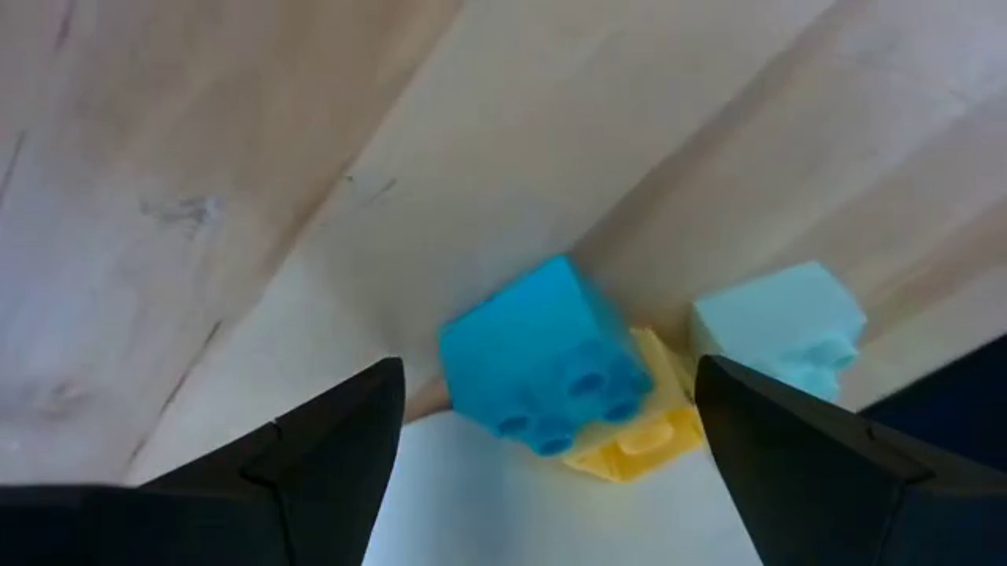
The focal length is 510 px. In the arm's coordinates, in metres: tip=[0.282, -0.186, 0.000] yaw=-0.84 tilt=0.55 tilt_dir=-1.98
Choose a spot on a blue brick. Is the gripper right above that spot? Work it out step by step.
Blue brick: pixel (542, 374)
Going straight down, the gripper lands at: (555, 376)
Error right in the image ≈ -0.007 m
Error up in the image ≈ 0.018 m
Image right, in the arm's axes = (cos(yaw), sin(yaw)) = (cos(-0.84), sin(-0.84)) = (0.667, -0.745)
Image up, in the arm's axes = (-sin(yaw), cos(yaw)) = (0.745, 0.667)
Move = error right * image right + error up * image up = -0.007 * (0.667, -0.745) + 0.018 * (0.745, 0.667) = (0.009, 0.017) m
Target = tip + move = (0.282, -0.186) + (0.009, 0.017) = (0.291, -0.169) m
Distance to move = sqrt(0.009^2 + 0.017^2) = 0.019 m
Lined up (within 0.02 m)? 0.019 < 0.02, so yes
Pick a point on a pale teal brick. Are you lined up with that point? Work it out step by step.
Pale teal brick: pixel (782, 329)
Going straight down, the gripper lands at: (555, 376)
Error right in the image ≈ 0.051 m
Error up in the image ≈ 0.005 m
Image right, in the arm's axes = (cos(yaw), sin(yaw)) = (cos(-0.84), sin(-0.84)) = (0.667, -0.745)
Image up, in the arm's axes = (-sin(yaw), cos(yaw)) = (0.745, 0.667)
Move = error right * image right + error up * image up = 0.051 * (0.667, -0.745) + 0.005 * (0.745, 0.667) = (0.038, -0.035) m
Target = tip + move = (0.282, -0.186) + (0.038, -0.035) = (0.320, -0.221) m
Distance to move = sqrt(0.038^2 + (-0.035)^2) = 0.052 m
Lined up (within 0.02 m)? 0.052 >= 0.02, so no
